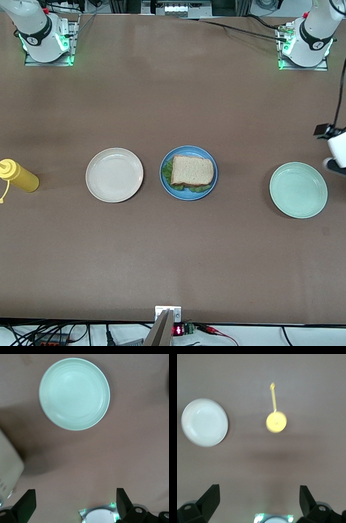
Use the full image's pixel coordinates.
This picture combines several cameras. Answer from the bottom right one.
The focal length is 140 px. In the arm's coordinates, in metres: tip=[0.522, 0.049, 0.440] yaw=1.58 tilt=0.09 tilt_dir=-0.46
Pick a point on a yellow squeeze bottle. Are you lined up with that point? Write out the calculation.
Yellow squeeze bottle: pixel (276, 422)
Spot straight below the gripper: (270, 432)
Offset right in the picture ≈ 0.023 m
Offset up in the picture ≈ 0.060 m
Picture right, in the arm's axes = (cos(yaw), sin(yaw)) = (cos(1.58), sin(1.58)) = (-0.009, 1.000)
Picture up, in the arm's axes = (-sin(yaw), cos(yaw)) = (-1.000, -0.009)
Move = offset right × picture right + offset up × picture up = 0.023 × (-0.009, 1.000) + 0.060 × (-1.000, -0.009) = (-0.060, 0.022) m
New position = tip + move = (0.522, 0.049) + (-0.060, 0.022) = (0.462, 0.071) m
Distance to move = √((-0.060)² + 0.022²) = 0.064 m
Lined up (within 0.02 m)? 0.064 ≥ 0.02, so no
